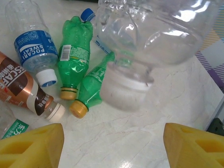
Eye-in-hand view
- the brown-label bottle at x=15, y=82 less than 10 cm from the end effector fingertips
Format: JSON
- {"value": false}
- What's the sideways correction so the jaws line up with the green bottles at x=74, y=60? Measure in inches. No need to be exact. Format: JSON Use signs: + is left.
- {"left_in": 3}
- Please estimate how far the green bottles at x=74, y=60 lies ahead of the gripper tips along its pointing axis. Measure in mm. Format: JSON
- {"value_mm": 193}
